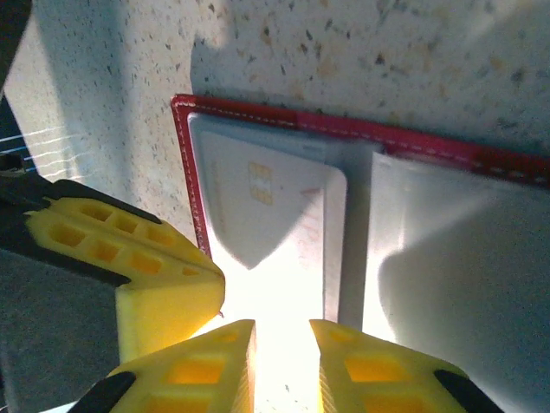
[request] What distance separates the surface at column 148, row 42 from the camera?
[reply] 12.9 centimeters
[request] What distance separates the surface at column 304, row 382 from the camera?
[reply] 14.2 centimeters
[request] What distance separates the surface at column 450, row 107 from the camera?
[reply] 6.1 centimeters
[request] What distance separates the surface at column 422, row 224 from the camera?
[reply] 7.0 centimeters
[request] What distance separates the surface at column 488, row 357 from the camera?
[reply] 7.2 centimeters
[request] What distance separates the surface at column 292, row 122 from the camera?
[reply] 9.0 centimeters
